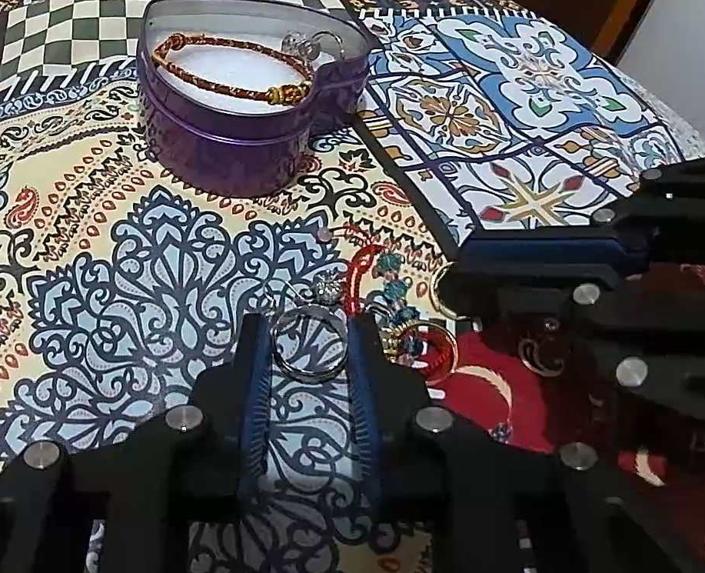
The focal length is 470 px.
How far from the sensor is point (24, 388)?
115mm

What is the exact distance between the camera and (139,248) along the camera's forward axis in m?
0.14

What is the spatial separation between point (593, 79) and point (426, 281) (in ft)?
0.78

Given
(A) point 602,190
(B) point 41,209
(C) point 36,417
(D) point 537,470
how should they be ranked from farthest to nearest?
(A) point 602,190, (B) point 41,209, (C) point 36,417, (D) point 537,470

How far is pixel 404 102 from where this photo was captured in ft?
0.70

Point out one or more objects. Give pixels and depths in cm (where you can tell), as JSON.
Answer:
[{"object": "silver ring", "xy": [309, 346]}, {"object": "purple heart-shaped tin", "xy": [234, 115], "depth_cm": 13.4}, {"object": "braided red-and-gold bracelet", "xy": [227, 65]}]

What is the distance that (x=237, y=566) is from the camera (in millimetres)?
97

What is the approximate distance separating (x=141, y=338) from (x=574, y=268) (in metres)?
0.12

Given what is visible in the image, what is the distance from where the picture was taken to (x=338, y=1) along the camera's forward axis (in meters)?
0.25

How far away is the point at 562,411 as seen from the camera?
123mm

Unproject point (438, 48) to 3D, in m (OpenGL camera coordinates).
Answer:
(0.053, 0.137, -0.248)

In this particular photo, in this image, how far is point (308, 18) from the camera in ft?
0.63

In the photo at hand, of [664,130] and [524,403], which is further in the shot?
[664,130]

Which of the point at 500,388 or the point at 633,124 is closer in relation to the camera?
the point at 500,388

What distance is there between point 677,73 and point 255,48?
1.19 meters

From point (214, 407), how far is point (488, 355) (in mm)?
83

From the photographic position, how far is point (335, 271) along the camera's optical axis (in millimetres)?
149

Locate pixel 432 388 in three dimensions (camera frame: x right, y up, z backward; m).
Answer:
(0.023, -0.029, -0.130)
